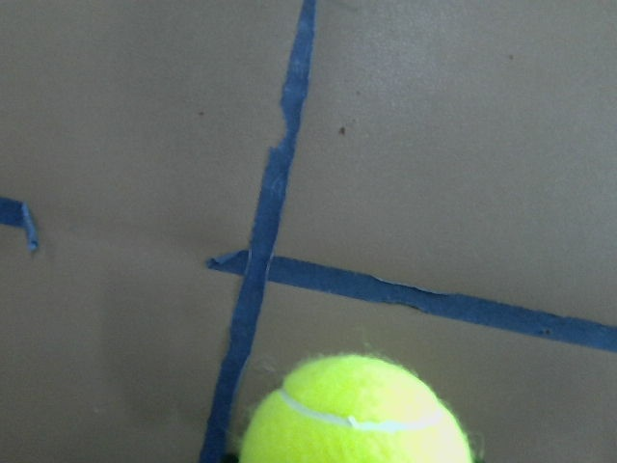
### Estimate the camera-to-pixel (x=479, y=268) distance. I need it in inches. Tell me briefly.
Close to 6.8 inches.

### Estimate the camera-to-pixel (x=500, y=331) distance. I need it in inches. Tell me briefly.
Close to 6.7 inches.

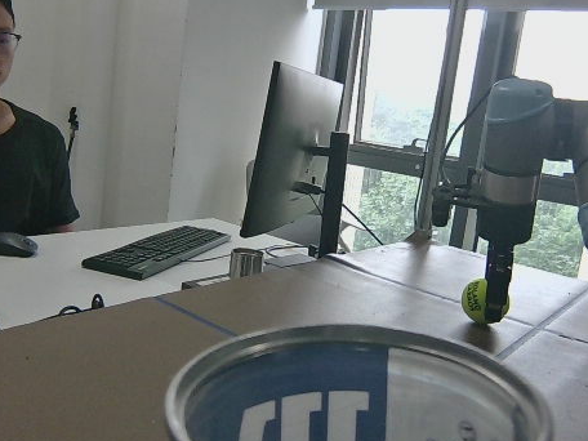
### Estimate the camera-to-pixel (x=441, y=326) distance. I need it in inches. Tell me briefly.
Close to 33.1 inches.

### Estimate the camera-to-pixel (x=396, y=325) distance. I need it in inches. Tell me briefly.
Close to 32.5 inches.

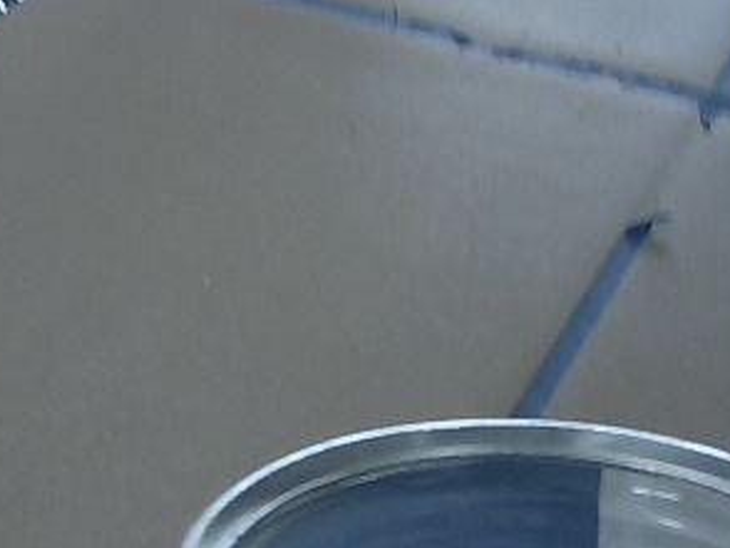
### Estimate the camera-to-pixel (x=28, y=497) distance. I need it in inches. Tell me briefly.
Close to 17.1 inches.

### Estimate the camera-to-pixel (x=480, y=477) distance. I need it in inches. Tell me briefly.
Close to 8.2 inches.

